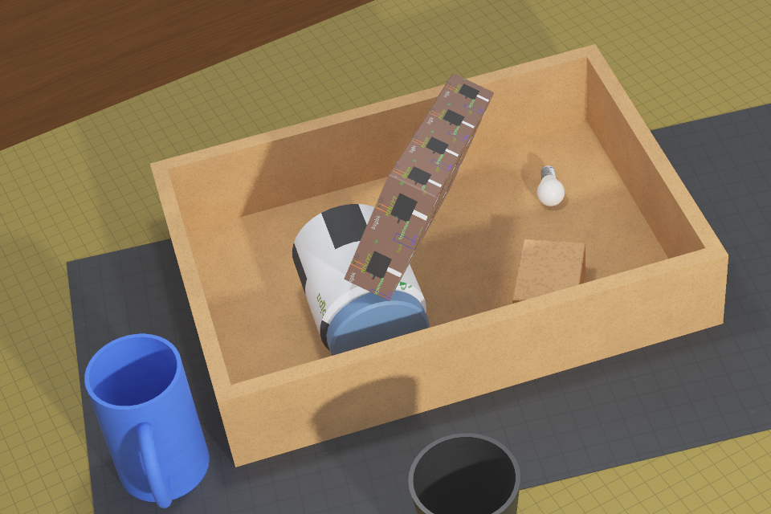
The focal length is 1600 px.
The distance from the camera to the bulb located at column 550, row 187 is 1291 mm.
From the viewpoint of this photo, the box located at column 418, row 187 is 1089 mm away.
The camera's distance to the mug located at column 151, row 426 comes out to 1080 mm.
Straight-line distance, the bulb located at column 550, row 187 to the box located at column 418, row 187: 231 mm.
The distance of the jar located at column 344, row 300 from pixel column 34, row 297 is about 292 mm.
